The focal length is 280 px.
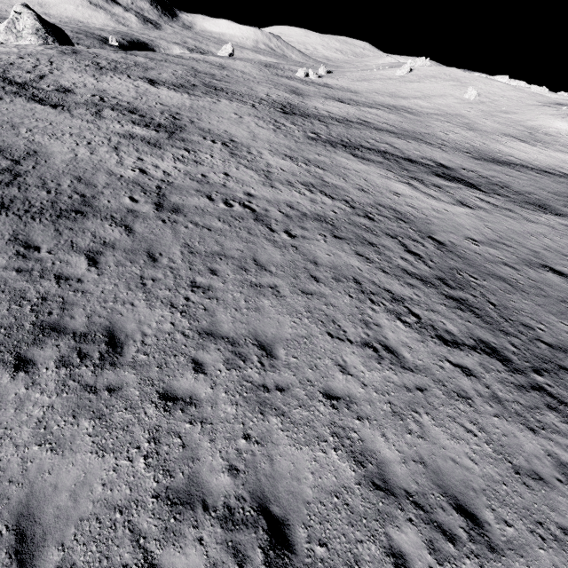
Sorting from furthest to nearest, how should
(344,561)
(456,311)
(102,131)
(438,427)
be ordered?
(102,131) > (456,311) > (438,427) > (344,561)

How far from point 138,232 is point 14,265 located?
404cm

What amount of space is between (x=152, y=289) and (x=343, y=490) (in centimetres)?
785

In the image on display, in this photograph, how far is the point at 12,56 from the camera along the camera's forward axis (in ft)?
120

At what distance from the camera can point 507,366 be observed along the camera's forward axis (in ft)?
31.3

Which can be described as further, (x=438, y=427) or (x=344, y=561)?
(x=438, y=427)

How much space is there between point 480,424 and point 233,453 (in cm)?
661

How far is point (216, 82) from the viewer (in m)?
51.9

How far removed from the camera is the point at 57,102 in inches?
968

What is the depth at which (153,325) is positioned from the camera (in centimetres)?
842

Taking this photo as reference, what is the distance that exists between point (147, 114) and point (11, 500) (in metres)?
30.4

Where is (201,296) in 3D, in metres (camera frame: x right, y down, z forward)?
(-2.82, 0.44, 9.64)

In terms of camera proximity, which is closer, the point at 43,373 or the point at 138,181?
the point at 43,373

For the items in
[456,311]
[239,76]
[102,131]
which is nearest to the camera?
[456,311]

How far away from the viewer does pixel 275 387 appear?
7.54 metres

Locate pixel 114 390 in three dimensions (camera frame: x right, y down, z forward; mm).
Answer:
(-4046, 2538, 6797)

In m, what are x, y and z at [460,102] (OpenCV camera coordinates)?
(41.68, -42.94, 67.19)

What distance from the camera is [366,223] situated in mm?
16328

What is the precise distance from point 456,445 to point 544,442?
2685mm

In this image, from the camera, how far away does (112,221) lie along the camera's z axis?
40.0 feet

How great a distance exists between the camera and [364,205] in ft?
60.1

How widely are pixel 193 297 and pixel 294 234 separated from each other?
633 centimetres

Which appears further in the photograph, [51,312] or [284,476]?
[51,312]
